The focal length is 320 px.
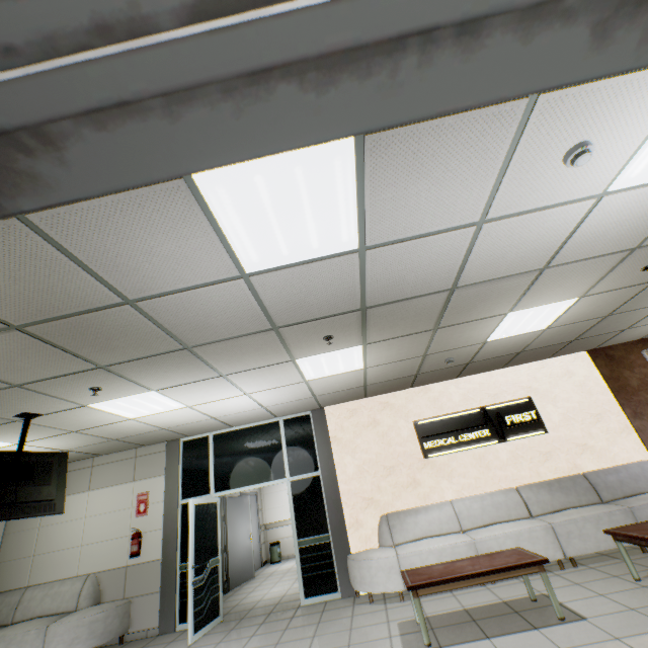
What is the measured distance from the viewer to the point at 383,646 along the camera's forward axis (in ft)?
11.9

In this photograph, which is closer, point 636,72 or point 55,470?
point 636,72

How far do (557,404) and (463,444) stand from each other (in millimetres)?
2139

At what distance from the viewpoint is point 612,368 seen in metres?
6.76

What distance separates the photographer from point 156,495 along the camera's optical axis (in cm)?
677

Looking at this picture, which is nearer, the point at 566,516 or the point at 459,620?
the point at 459,620

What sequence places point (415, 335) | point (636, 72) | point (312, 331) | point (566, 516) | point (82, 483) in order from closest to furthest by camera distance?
point (636, 72) < point (312, 331) < point (415, 335) < point (566, 516) < point (82, 483)

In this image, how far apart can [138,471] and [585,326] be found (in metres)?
9.20

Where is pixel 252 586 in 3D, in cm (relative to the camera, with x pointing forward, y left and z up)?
(790, 174, -641)

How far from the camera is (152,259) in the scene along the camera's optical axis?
7.73ft

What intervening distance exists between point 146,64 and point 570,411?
325 inches

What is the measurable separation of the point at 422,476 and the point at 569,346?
12.8ft

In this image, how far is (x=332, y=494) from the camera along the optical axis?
632 cm

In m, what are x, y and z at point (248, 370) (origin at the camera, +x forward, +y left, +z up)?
(4.53, 1.05, -0.64)

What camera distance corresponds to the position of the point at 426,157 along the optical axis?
2.03m

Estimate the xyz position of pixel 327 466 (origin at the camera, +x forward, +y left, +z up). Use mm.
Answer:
(6562, -72, -2881)

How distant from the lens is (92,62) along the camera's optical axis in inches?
15.6

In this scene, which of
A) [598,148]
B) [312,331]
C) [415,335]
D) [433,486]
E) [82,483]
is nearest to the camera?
[598,148]

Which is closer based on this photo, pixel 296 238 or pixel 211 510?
pixel 296 238

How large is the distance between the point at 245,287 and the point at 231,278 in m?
0.16

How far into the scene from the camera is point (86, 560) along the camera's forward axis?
6.38 meters

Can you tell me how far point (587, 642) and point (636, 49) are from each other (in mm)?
4505

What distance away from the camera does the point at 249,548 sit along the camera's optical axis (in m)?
9.07
